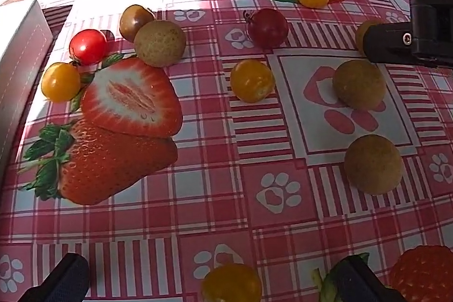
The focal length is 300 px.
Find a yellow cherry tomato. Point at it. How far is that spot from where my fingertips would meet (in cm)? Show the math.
Where the fingertips would meet: at (210, 248), depth: about 13.1 cm
Yellow cherry tomato: at (231, 290), depth: about 9.5 cm
Ahead = object depth - fingertip depth = 9.5 - 13.1 = -3.6 cm
Right of the fingertips: about 0.7 cm
Down from the fingertips: about 0.6 cm
Total distance = sqrt(ahead^2 + right^2 + down^2) = sqrt((-3.6)^2 + 0.7^2 + 0.6^2) = 3.7 cm
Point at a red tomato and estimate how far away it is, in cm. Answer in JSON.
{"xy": [89, 46], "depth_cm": 14.1}
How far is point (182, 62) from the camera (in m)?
0.15
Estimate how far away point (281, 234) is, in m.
0.12
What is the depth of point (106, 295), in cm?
10.8
